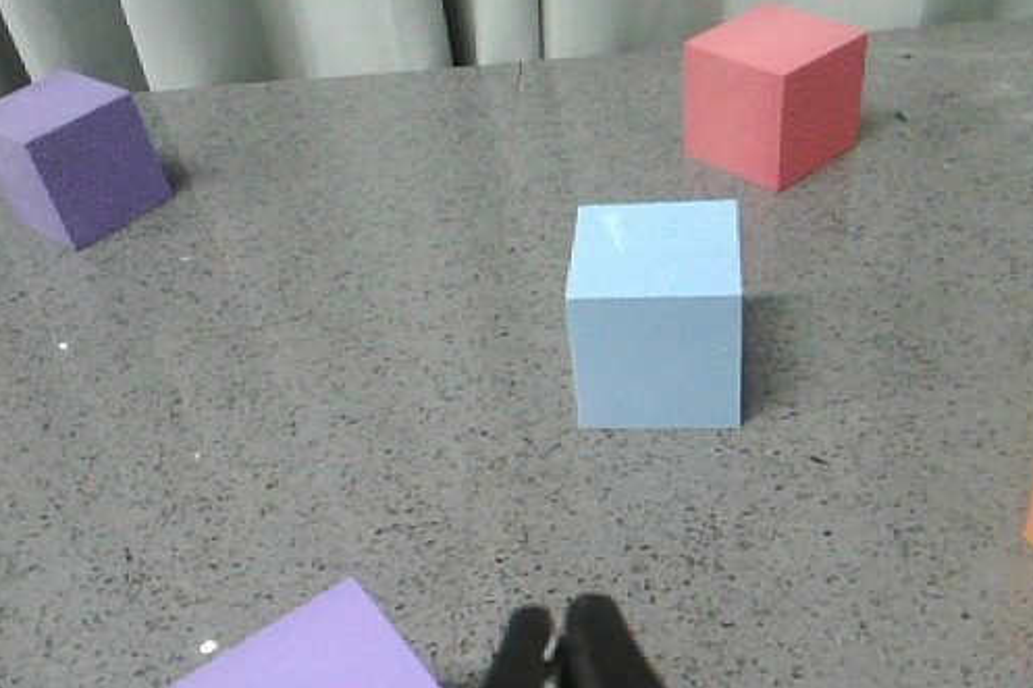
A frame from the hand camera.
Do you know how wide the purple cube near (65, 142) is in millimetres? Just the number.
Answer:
78
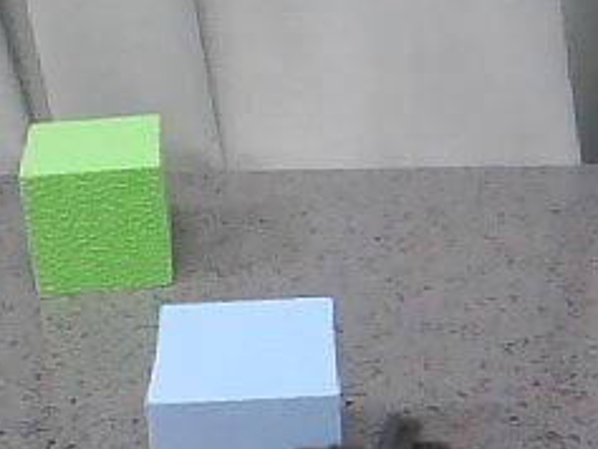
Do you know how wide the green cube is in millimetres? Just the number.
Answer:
59
